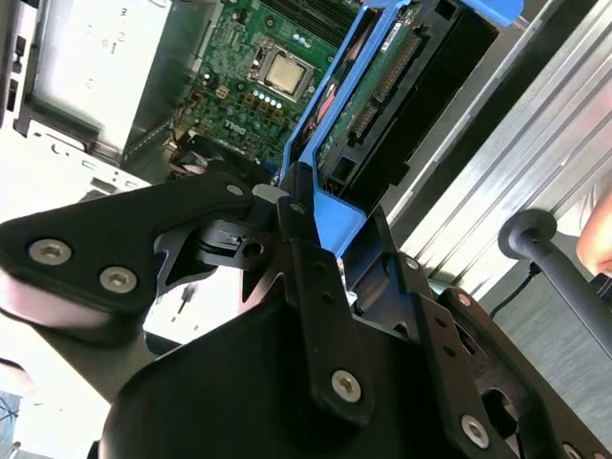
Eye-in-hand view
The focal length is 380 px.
From the bare circuit board near <383, 76>, how far is the spot at pixel <306, 272>? Answer in a sentence. The bare circuit board near <383, 76> and the spot at pixel <306, 272> are 0.075m apart.
distance camera the spot at pixel <168, 216>
Answer in a sentence. Judging by eye, the spot at pixel <168, 216> is 0.086m from the camera.
Distance of the spot at pixel <537, 267> from the lens? Answer in a sentence. Measured from the camera, the spot at pixel <537, 267> is 0.505m away.
What is the direct line distance between the spot at pixel <172, 207> and the spot at pixel <594, 173>? Answer in a sentence. As the crow flies, the spot at pixel <172, 207> to the spot at pixel <594, 173> is 0.588m.
